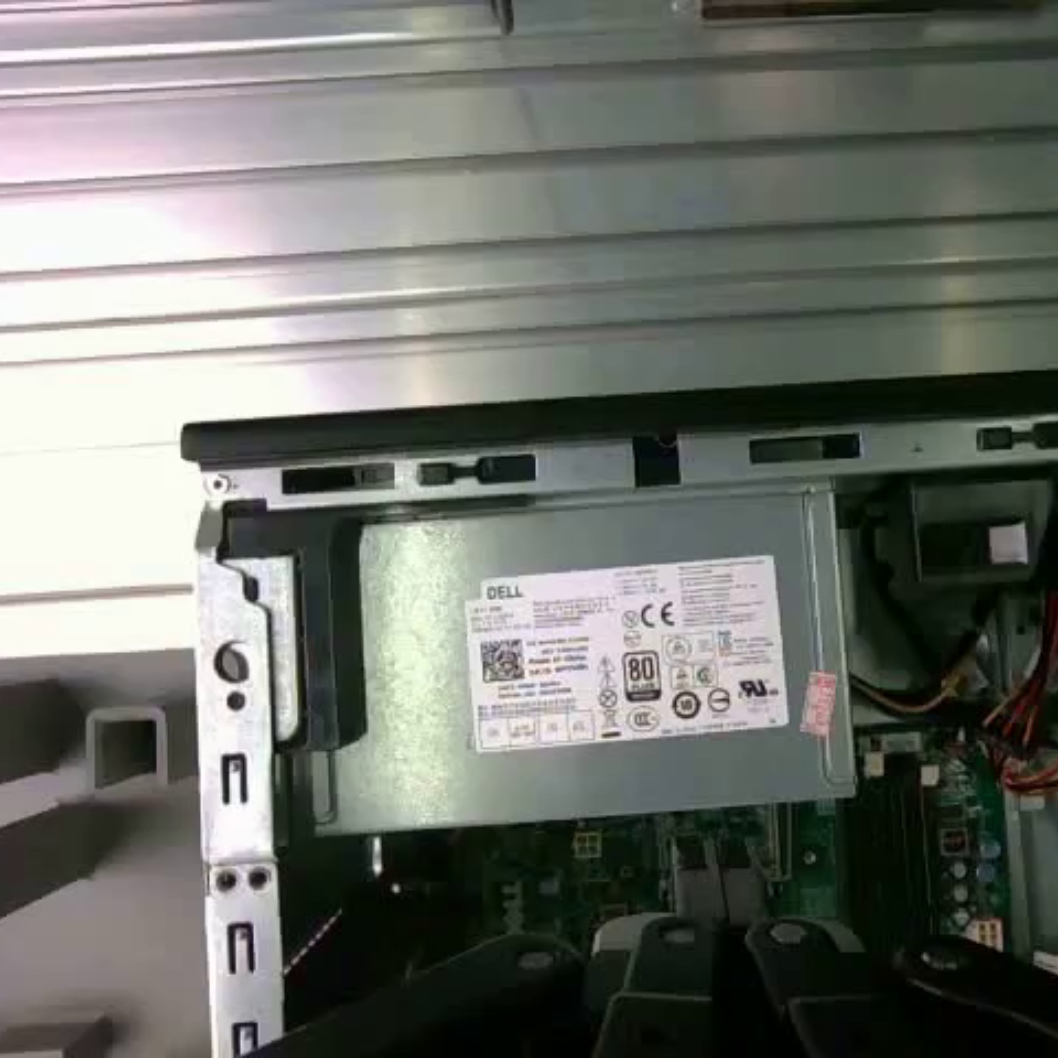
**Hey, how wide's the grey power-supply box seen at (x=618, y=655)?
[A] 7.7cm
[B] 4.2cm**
A

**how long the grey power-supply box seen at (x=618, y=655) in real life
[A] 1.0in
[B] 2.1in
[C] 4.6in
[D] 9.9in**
C

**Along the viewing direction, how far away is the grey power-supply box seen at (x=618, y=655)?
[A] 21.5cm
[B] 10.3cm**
A

